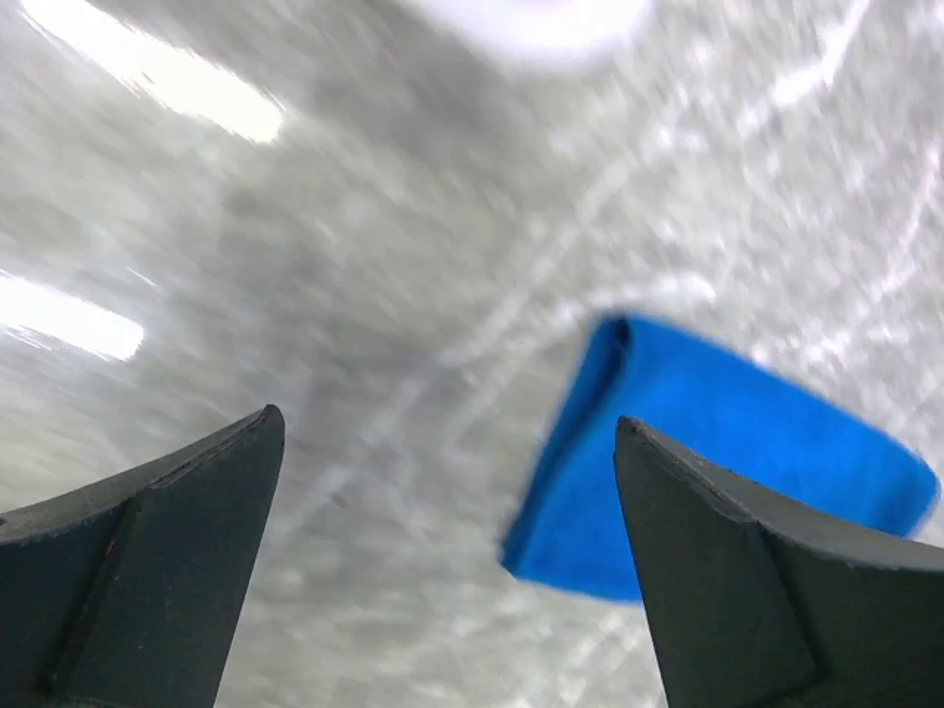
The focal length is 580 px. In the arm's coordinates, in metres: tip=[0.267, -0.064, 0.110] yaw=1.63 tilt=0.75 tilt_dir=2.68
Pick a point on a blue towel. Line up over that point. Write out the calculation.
Blue towel: at (745, 419)
Spot straight below the gripper: (354, 345)
Gap right in the image: about 0.220 m
Gap up in the image: about -0.059 m
Image right, in the arm's axes = (cos(yaw), sin(yaw)) = (cos(1.63), sin(1.63)) = (-0.059, 0.998)
Image up, in the arm's axes = (-sin(yaw), cos(yaw)) = (-0.998, -0.059)
Move = gap right * image right + gap up * image up = 0.220 * (-0.059, 0.998) + (-0.059) * (-0.998, -0.059) = (0.046, 0.223) m
Target = tip + move = (0.267, -0.064) + (0.046, 0.223) = (0.313, 0.159) m
Distance to move = sqrt(0.046^2 + 0.223^2) = 0.228 m
Lined up to begin with (within 0.02 m)? 0.228 >= 0.02, so no
